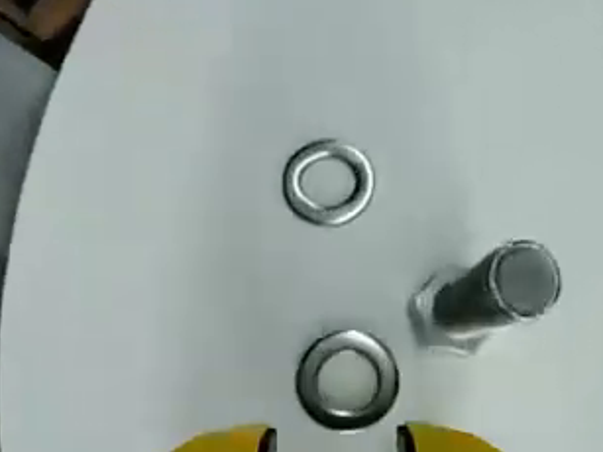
I need the width of the washer at (342, 419). Reply in plain English. Answer: Looks like 36 millimeters.
Please report the distance between the lens and the washer at (342, 419). Reply in plain English. Answer: I'd say 137 millimeters.
